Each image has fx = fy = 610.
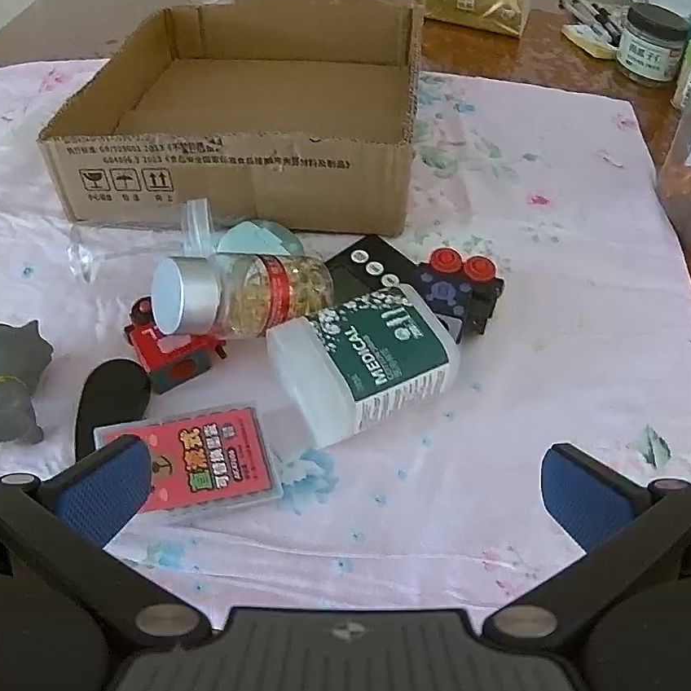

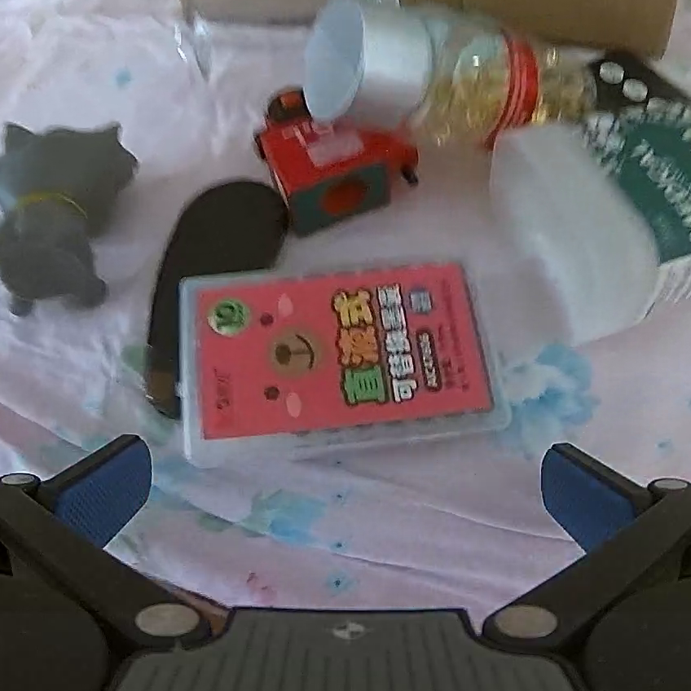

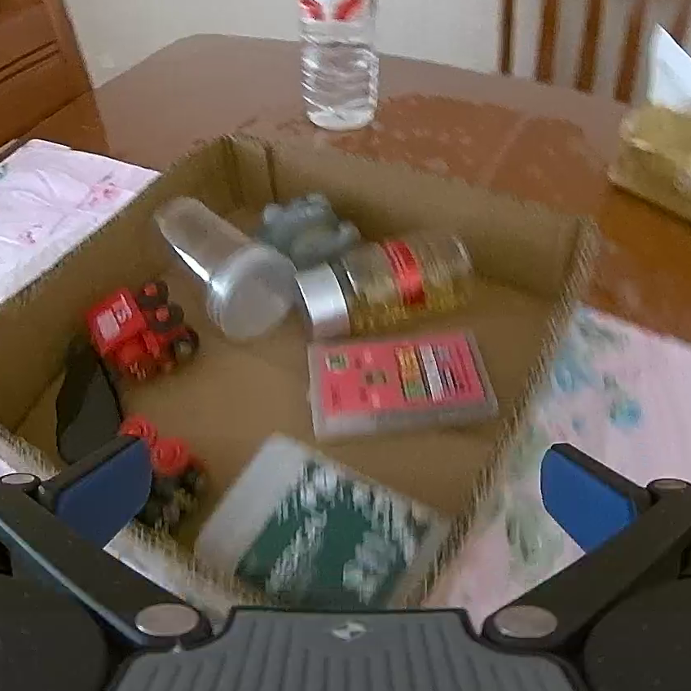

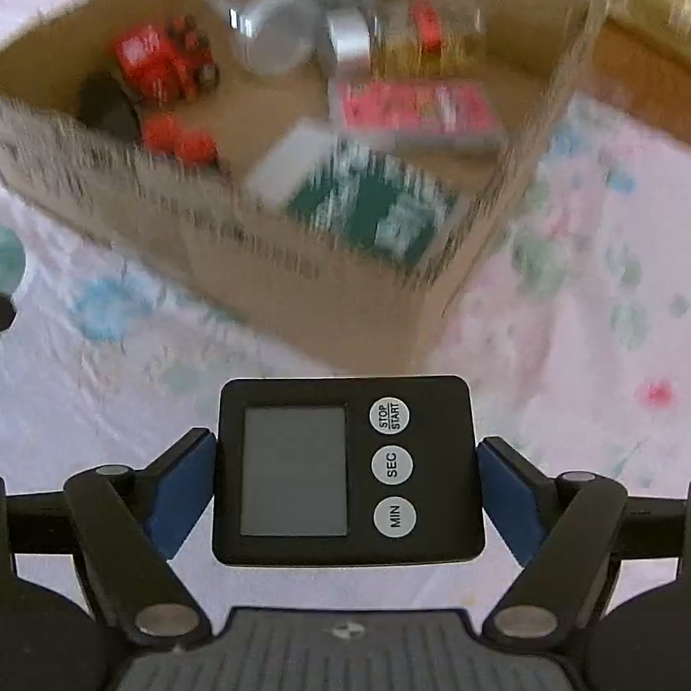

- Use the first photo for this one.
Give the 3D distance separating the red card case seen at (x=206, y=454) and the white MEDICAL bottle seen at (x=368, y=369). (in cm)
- 9.1 centimeters
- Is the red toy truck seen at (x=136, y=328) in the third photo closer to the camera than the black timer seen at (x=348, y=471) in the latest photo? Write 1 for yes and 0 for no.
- 0
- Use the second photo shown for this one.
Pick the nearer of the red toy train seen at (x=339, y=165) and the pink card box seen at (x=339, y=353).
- the pink card box
